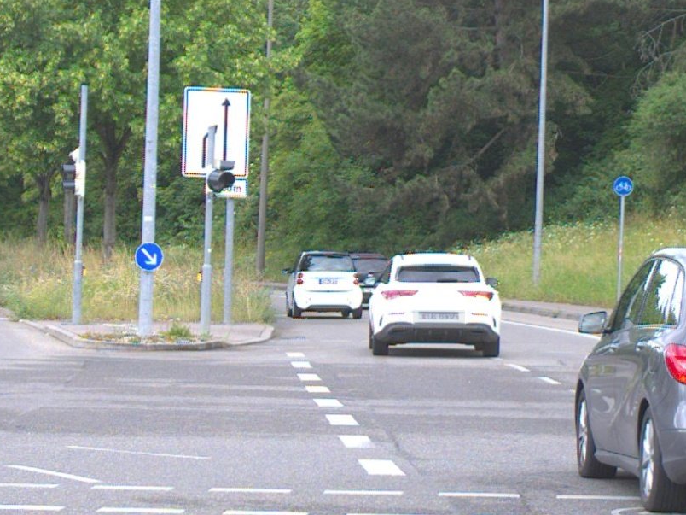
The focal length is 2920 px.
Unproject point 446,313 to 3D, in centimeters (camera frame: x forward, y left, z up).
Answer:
(3991, -142, -76)

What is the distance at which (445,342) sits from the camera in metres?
40.7

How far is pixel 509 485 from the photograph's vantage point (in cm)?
1873

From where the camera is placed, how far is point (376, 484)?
18.6 meters

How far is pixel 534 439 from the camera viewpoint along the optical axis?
23926 millimetres

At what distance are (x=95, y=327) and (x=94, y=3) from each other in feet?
58.1

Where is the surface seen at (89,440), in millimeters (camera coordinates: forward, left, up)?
(22615, 1966, -1407)

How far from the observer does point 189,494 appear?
17643 mm

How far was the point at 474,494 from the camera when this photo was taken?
17945mm

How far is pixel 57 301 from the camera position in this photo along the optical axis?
178ft

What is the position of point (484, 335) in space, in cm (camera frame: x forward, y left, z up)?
(4031, -195, -106)

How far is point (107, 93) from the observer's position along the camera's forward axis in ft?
171

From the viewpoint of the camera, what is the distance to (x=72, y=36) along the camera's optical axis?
6171cm
